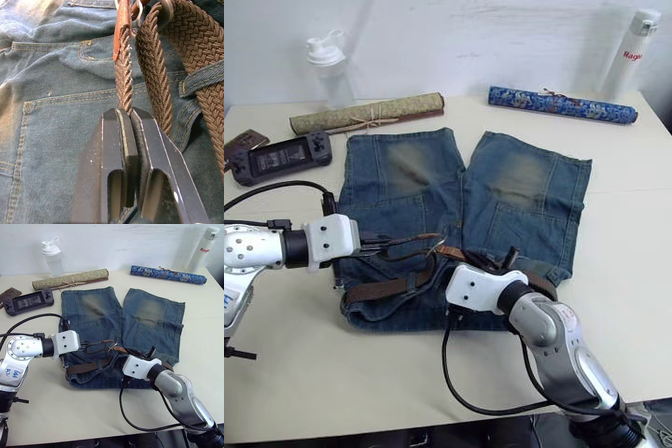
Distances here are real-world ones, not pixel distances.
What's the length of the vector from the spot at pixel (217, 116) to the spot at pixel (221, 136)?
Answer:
1.2 cm
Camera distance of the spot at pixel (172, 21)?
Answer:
12.9 cm
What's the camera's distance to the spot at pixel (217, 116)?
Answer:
11.2 cm
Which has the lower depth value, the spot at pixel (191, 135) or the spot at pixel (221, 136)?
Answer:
the spot at pixel (221, 136)
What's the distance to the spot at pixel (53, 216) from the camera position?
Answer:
16.0 cm
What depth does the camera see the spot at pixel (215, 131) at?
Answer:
11.1 cm
